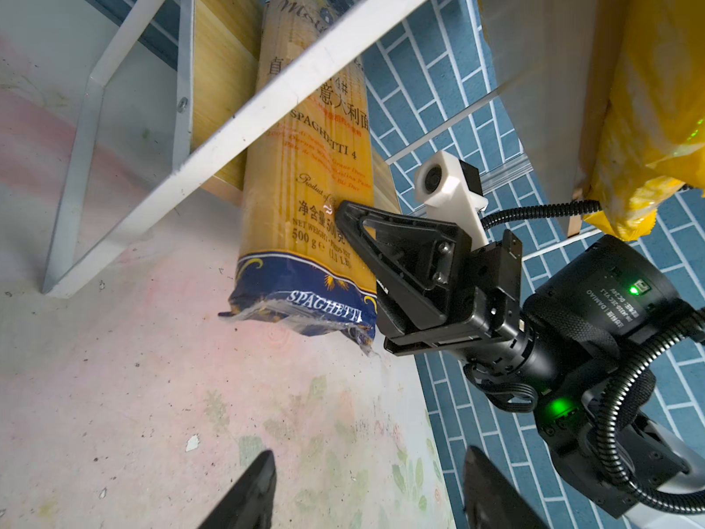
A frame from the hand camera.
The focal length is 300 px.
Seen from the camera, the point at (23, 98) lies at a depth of 10.0in.
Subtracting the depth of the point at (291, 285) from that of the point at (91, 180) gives 5.7in.
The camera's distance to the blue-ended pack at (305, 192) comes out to 5.8in.
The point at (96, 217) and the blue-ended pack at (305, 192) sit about 8.5in from each other.
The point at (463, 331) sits 5.7in from the camera.
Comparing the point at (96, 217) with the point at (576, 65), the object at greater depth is the point at (96, 217).
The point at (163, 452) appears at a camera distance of 9.0in.
